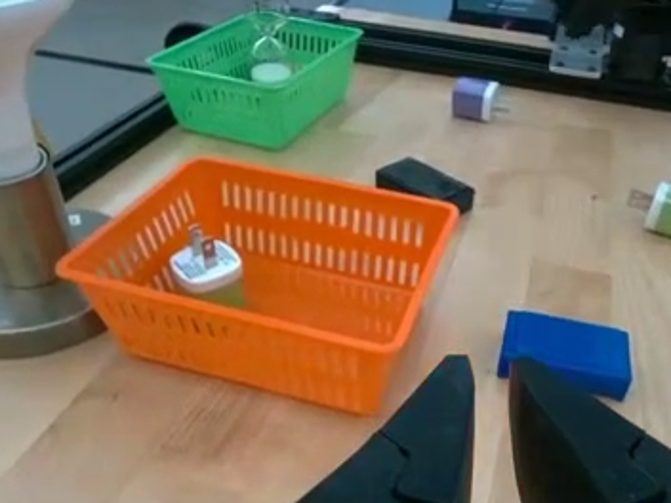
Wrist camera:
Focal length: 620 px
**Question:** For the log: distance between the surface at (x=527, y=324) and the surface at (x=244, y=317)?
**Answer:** Just about 137 millimeters.

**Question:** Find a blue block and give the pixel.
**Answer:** (x=567, y=349)

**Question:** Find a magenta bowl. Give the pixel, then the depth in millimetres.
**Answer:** I don't see any magenta bowl in this image.

